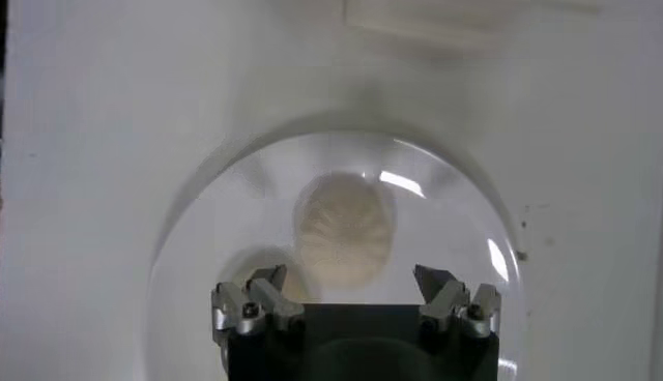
The spot at (384, 329) vs the spot at (416, 213): is the first one nearer the camera? True or false?
true
Is it more than 18 inches from the camera to the baozi near (344, 230)? True or false?
false
Camera distance of the spot at (275, 20) (inches)? Roughly is fine.
11 inches
What distance separates the spot at (222, 100) from the camera (inches)? Roughly is fine.
11 inches
What distance is the spot at (237, 266) from the camera at (inches)? Roughly is fine.
11 inches
